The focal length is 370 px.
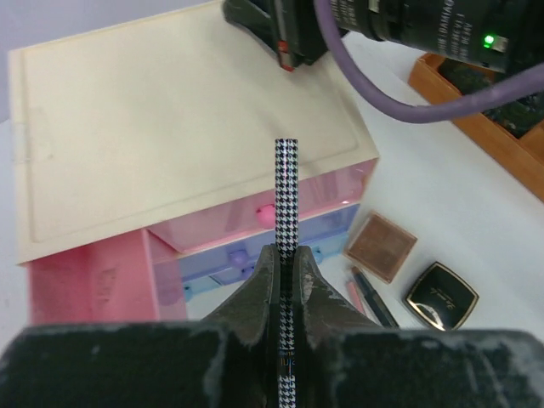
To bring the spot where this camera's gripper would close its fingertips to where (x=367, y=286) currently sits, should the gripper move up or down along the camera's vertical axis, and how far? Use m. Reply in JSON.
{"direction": "down", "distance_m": 0.077}

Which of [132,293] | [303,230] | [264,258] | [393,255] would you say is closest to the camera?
[264,258]

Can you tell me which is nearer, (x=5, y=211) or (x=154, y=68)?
(x=154, y=68)

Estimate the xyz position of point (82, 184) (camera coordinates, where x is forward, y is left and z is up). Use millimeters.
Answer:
(242, 121, 12)

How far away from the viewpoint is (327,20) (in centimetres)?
17.3

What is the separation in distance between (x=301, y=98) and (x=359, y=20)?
0.082 metres

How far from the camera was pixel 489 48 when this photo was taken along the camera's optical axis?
0.145 meters

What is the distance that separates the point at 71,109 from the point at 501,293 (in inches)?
18.55

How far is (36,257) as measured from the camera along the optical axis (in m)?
0.226

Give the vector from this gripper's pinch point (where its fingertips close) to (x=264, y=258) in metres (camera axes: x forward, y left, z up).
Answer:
(-0.026, 0.009, 0.001)

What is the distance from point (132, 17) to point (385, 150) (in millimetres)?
428

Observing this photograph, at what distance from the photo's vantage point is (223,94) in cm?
26.0

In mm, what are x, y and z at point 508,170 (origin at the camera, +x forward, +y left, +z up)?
(466, -314, 44)

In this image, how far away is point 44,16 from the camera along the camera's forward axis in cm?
49.4

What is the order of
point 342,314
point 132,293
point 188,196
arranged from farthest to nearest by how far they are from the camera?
point 132,293
point 188,196
point 342,314

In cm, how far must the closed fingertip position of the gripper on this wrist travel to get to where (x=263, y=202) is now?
10.6

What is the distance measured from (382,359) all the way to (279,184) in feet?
0.316

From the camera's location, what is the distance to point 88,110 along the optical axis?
0.263m

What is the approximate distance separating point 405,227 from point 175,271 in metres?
0.298

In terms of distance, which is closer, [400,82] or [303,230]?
[303,230]

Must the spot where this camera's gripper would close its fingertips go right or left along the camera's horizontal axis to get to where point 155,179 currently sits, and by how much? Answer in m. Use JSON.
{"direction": "left", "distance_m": 0.082}

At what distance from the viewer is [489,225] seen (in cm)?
44.7

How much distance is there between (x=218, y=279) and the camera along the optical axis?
41.7cm

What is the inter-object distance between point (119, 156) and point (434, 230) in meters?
0.372

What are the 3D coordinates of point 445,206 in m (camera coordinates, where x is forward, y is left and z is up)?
(0.461, -0.225, -0.003)

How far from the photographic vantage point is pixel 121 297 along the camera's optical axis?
0.289 m

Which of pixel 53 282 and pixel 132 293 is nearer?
pixel 53 282
